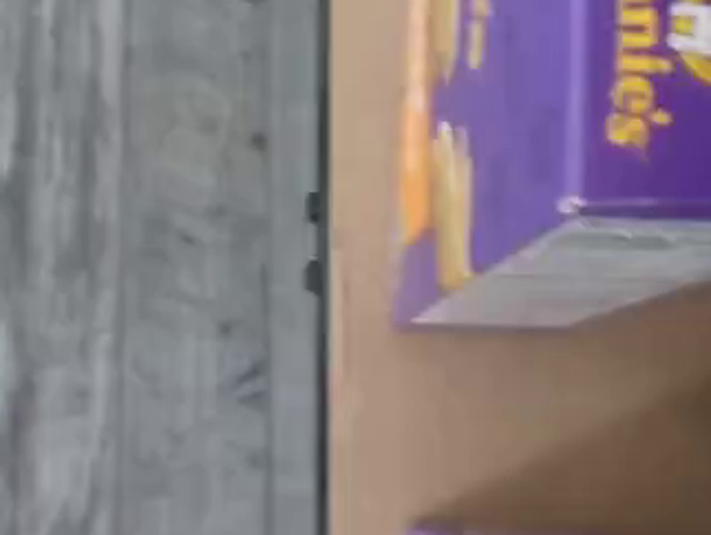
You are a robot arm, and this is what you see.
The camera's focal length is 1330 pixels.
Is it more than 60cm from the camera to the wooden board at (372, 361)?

No

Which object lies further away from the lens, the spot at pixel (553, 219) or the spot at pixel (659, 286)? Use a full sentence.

Between the spot at pixel (659, 286) and the spot at pixel (553, 219), the one that lies farther from the camera is the spot at pixel (659, 286).

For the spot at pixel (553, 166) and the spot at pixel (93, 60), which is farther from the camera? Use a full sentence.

Measured from the camera, the farther of the spot at pixel (553, 166) and the spot at pixel (93, 60) is the spot at pixel (93, 60).

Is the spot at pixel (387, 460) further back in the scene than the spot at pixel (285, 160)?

No

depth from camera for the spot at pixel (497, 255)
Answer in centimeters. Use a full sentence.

In this image, the depth of the spot at pixel (497, 255) is roughly 21cm.

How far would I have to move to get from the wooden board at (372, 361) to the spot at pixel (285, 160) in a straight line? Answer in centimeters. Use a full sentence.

Measured point to point, the wooden board at (372, 361) and the spot at pixel (285, 160) are 10cm apart.

